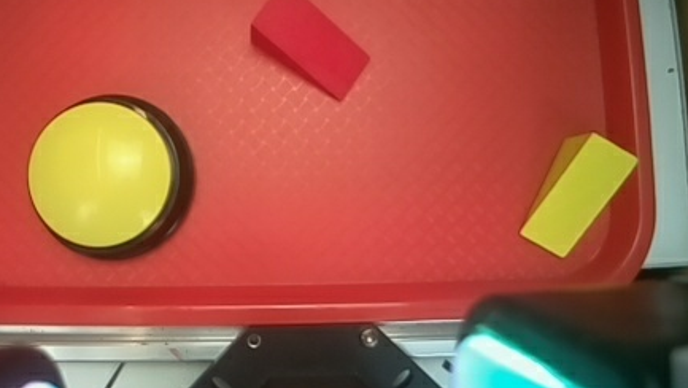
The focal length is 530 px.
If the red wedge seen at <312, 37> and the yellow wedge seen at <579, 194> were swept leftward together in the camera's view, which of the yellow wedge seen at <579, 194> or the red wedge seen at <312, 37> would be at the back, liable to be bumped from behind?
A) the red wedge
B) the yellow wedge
B) the yellow wedge

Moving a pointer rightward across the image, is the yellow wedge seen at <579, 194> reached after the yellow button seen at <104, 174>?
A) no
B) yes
B) yes

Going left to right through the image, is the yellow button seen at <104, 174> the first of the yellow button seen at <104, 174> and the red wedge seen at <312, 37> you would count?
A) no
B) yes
B) yes

